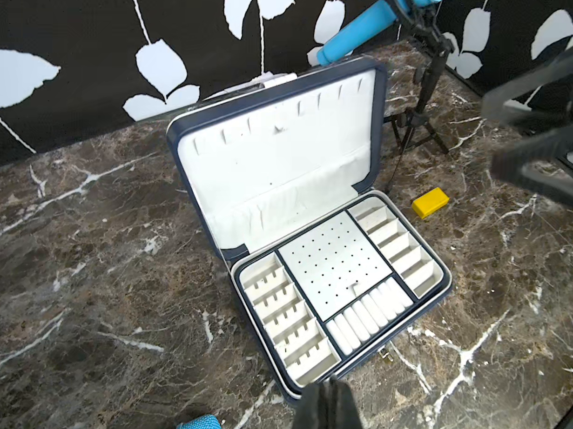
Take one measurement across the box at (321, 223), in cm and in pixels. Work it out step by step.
Actual size ~ 28.3 cm
Edges: (268, 83), (371, 353)
Apparent size = sqrt((371 - 268)**2 + (353 - 83)**2) = 289 px
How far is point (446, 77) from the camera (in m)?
0.738
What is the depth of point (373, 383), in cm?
38.1
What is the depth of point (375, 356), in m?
0.397
